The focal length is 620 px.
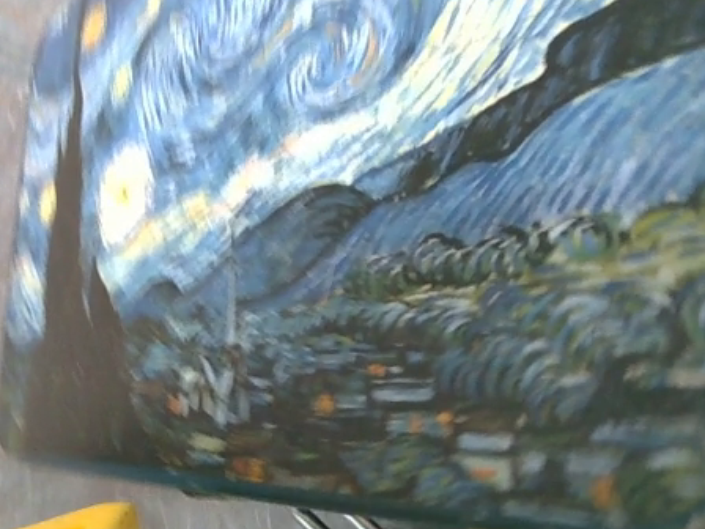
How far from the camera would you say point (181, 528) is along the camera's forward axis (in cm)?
21.3

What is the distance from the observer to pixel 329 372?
90 millimetres

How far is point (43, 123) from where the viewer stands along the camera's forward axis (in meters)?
0.163

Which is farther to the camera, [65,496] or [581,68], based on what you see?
[65,496]

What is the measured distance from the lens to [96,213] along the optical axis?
0.453ft

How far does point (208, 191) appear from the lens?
0.376 feet

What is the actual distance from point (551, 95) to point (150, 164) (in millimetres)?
83

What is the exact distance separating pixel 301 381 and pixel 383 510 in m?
0.023

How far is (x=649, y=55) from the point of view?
0.240 feet

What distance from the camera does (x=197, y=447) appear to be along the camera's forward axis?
0.104 metres

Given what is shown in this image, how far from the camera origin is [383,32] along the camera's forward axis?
0.096m

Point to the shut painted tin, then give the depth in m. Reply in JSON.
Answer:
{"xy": [422, 211], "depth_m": 0.086}

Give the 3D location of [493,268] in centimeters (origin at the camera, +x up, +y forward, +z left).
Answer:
(-0.1, 7.8, -1.7)

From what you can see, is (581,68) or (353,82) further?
(353,82)

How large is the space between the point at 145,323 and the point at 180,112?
0.043 metres

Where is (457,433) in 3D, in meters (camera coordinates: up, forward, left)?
(-0.021, 0.076, -0.013)

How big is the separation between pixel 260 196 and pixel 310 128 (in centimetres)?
1.4

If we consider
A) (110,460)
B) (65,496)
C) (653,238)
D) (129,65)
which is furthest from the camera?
(65,496)
